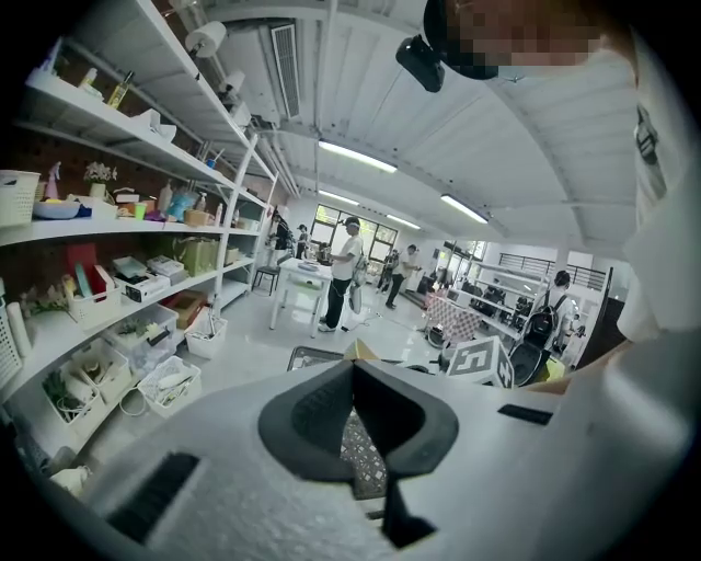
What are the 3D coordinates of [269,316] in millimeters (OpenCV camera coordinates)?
(-1085, 504, 2074)

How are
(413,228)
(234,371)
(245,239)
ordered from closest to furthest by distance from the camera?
(234,371), (245,239), (413,228)

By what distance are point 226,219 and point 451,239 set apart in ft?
17.675

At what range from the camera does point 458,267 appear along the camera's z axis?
4475mm

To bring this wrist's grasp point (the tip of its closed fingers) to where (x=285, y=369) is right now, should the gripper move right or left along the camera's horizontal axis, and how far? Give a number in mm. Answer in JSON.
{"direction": "left", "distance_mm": 582}

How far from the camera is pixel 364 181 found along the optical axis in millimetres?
3714

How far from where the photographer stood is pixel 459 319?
2392mm

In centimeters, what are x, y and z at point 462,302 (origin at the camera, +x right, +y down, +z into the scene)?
(202.7, 43.8, 264.6)

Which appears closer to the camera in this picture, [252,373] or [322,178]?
[252,373]

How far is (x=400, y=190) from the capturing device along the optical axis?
3575 millimetres

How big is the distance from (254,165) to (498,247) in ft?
22.722

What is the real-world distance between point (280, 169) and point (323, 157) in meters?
1.036

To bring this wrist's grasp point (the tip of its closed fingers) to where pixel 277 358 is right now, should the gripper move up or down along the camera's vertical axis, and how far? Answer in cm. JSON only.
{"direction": "down", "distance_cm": 69.8}

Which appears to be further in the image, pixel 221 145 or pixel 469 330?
pixel 469 330

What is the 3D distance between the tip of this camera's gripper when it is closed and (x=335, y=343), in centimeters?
202.5

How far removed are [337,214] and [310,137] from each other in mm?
2460

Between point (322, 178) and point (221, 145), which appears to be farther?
point (322, 178)

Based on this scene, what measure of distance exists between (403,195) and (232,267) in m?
3.945

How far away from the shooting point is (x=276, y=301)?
5.770 ft

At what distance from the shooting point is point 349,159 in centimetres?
283.9

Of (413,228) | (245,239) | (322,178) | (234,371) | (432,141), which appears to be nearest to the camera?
(234,371)

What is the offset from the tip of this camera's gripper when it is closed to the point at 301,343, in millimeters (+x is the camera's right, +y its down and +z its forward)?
(-559, 679, 1650)

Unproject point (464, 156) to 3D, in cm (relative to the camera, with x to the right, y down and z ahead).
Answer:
(158.5, -170.4, 170.9)

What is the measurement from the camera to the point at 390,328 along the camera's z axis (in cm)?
287.0

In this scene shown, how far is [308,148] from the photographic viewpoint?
2.740m

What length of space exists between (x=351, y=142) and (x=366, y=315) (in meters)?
3.075

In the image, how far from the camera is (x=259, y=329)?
5.633ft
